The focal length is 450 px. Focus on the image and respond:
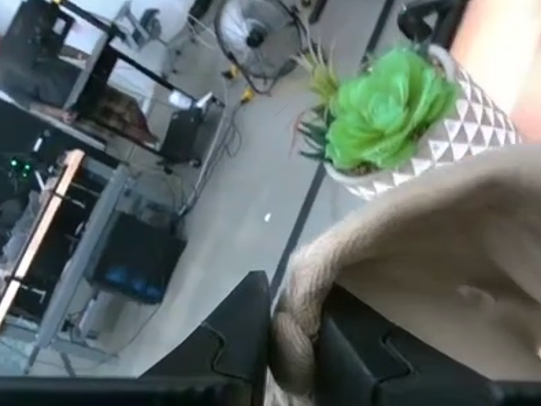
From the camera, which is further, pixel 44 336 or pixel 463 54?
pixel 44 336

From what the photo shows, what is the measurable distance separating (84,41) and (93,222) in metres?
1.38

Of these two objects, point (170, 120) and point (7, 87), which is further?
point (170, 120)

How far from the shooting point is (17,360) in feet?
12.52

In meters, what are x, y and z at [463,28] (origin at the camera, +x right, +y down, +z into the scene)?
(0.226, -0.205, 0.545)

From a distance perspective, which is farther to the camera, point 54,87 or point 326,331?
point 54,87

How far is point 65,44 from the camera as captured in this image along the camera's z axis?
310.5 centimetres

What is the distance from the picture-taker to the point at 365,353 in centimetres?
6.7

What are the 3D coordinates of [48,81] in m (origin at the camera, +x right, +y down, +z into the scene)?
(-1.572, -0.858, 3.050)

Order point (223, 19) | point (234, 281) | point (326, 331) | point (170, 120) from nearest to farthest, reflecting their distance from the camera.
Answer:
point (326, 331) → point (234, 281) → point (223, 19) → point (170, 120)

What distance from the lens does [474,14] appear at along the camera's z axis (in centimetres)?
54.2

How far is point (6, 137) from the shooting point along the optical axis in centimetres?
332.3

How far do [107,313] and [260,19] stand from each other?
7.702 feet

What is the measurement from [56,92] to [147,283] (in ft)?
4.96

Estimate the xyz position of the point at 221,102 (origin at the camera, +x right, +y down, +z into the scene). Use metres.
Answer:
(-0.418, -0.835, 3.705)

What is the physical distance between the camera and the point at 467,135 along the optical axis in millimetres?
339

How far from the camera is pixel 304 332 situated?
0.279ft

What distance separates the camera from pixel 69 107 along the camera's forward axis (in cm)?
302.9

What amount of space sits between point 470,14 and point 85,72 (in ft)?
9.94

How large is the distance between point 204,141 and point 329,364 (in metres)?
3.52

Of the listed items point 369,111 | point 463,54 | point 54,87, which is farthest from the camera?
point 54,87

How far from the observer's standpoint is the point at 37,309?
2813 millimetres

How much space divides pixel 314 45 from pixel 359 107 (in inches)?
105.86
